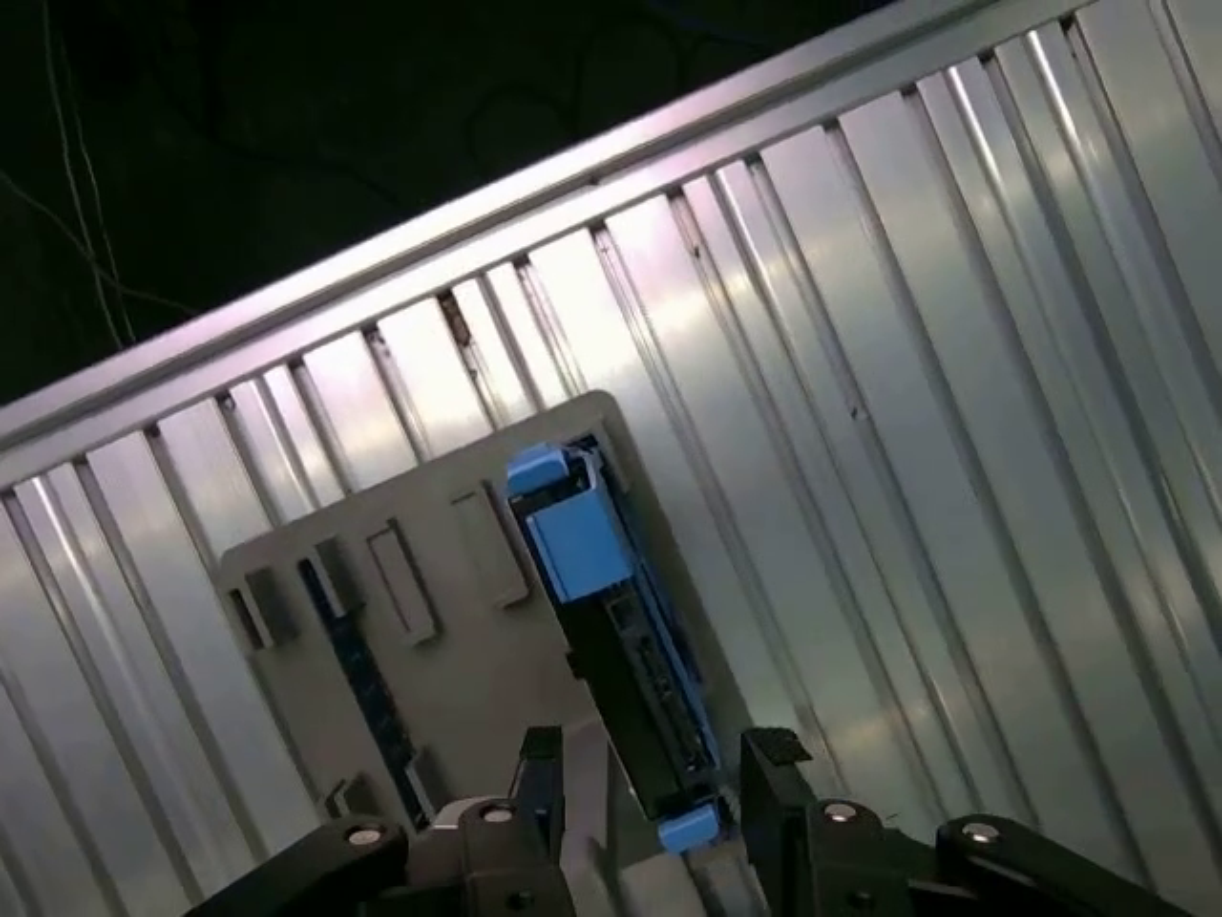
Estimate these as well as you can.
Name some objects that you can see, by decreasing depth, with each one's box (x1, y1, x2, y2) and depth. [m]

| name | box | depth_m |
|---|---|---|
| gray plastic board | [218, 392, 745, 821] | 0.357 |
| dark blue strip | [298, 560, 428, 829] | 0.346 |
| blue and black connector | [508, 436, 720, 852] | 0.209 |

